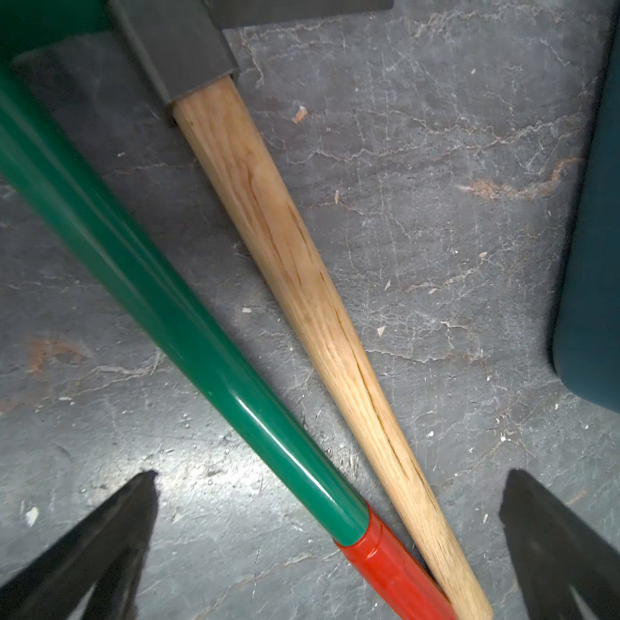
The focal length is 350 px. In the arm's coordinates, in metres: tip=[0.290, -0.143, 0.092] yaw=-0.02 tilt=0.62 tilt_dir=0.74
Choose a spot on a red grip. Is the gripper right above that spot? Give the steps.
Red grip: pixel (391, 571)
Going straight down, the gripper lands at: (268, 424)
Gap right in the picture ~ 0.066 m
Gap up in the picture ~ -0.087 m
Picture right, in the arm's axes = (cos(yaw), sin(yaw)) = (cos(-0.02), sin(-0.02)) = (1.000, -0.020)
Picture up, in the arm's axes = (-sin(yaw), cos(yaw)) = (0.020, 1.000)
Move = gap right * picture right + gap up * picture up = 0.066 * (1.000, -0.020) + (-0.087) * (0.020, 1.000) = (0.064, -0.088) m
Target = tip + move = (0.290, -0.143) + (0.064, -0.088) = (0.354, -0.231) m
Distance to move = sqrt(0.064**2 + (-0.088)**2) = 0.109 m
Lined up (within 0.02 m)? 0.109 >= 0.02, so no
